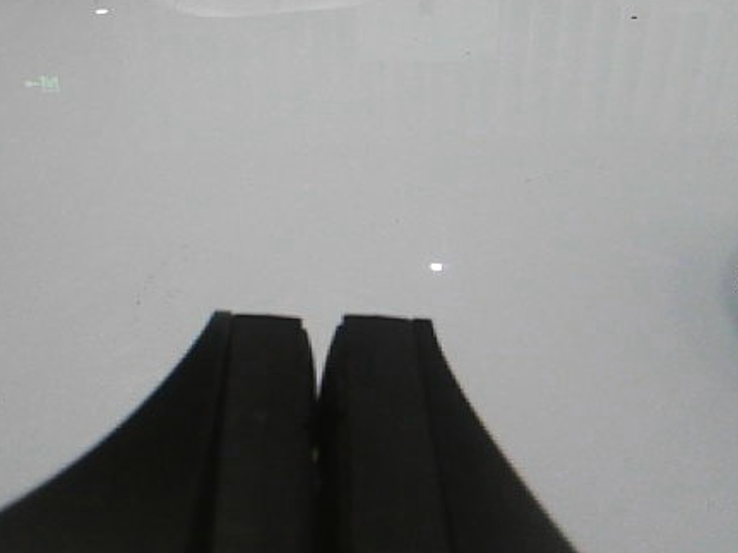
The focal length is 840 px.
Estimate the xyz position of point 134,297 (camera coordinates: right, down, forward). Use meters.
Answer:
(-0.112, 0.010, 0.401)

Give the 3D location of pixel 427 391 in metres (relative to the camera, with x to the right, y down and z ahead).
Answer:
(0.007, 0.013, 0.099)

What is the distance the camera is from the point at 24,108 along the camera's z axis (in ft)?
1.92

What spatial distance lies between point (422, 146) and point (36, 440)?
291 millimetres

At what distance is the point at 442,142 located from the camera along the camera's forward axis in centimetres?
52.7

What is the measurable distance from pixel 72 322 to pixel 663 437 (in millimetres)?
255

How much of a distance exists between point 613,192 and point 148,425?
1.379 ft

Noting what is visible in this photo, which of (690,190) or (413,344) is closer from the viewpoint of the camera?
(413,344)

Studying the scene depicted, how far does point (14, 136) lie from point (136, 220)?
15.5 centimetres

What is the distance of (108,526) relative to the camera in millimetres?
72

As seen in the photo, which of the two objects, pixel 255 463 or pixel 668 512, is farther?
pixel 668 512

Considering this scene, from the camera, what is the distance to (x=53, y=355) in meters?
0.37

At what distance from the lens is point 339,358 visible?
0.343ft

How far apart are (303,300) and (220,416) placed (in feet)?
1.01

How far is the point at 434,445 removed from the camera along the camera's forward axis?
0.293ft

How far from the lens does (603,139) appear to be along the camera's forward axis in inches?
20.62

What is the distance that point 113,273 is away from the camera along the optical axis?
41.8cm

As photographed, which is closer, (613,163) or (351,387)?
(351,387)

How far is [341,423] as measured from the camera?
0.301ft

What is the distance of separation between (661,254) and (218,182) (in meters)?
0.25

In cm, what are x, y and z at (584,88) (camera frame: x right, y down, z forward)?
(15.1, -13.2, 59.0)

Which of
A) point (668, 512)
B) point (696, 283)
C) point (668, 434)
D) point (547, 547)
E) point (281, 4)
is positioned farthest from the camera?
point (281, 4)

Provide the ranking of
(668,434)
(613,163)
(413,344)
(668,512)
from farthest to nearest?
(613,163), (668,434), (668,512), (413,344)
